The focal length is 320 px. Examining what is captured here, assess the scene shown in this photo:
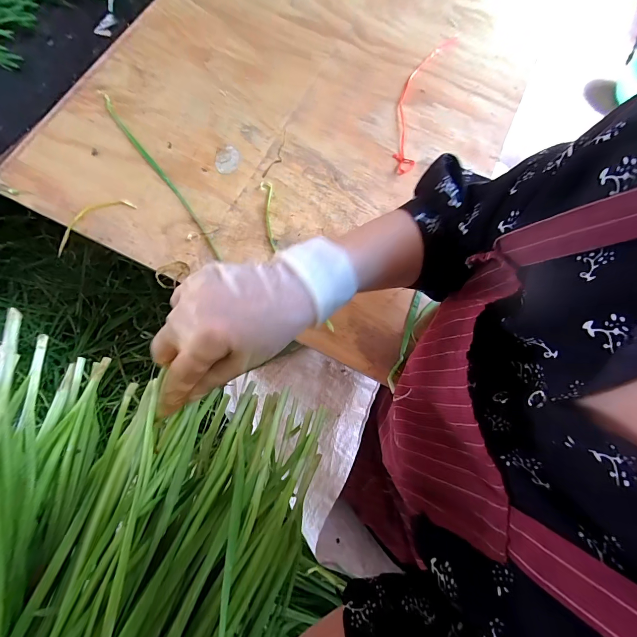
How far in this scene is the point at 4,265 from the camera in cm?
74.7

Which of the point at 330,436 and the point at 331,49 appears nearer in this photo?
the point at 330,436

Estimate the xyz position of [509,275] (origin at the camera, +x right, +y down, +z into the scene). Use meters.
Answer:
(0.130, -0.029, 0.217)

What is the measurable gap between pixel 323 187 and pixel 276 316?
31.6 cm

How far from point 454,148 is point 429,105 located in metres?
0.08

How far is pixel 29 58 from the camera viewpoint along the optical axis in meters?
0.49

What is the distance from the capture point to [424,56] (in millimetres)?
538

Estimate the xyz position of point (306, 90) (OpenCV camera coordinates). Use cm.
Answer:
(-1.8, -35.8, 50.1)

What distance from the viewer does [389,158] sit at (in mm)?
477

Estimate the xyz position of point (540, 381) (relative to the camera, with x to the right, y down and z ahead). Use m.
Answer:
(0.141, 0.040, 0.203)

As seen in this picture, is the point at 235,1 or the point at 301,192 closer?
the point at 301,192

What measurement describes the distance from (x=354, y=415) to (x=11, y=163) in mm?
571

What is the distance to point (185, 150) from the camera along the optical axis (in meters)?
0.45

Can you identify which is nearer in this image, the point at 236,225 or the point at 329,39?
the point at 236,225

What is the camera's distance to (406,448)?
0.27 m

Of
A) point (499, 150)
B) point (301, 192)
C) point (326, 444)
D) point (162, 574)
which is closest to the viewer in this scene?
point (162, 574)

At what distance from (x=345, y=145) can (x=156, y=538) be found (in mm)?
500

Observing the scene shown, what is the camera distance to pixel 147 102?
1.542 ft

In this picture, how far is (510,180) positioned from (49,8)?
77.0 centimetres

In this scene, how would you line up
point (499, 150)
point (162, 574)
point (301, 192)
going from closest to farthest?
point (162, 574) → point (301, 192) → point (499, 150)

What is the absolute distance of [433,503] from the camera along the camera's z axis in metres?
0.23

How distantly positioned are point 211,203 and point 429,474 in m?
0.41

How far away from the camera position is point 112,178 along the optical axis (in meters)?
0.43
